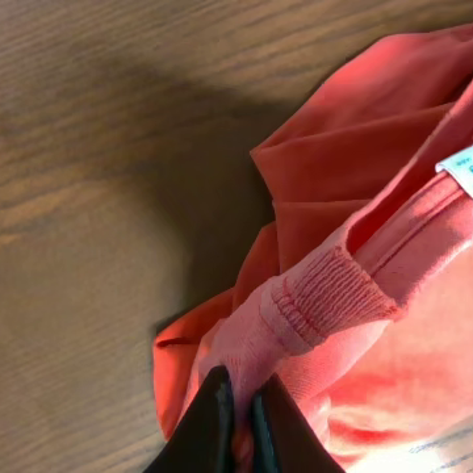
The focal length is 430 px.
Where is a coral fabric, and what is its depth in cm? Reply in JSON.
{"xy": [464, 280], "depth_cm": 24.3}
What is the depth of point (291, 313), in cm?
10.2
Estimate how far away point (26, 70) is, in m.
0.300
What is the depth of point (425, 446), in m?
0.280
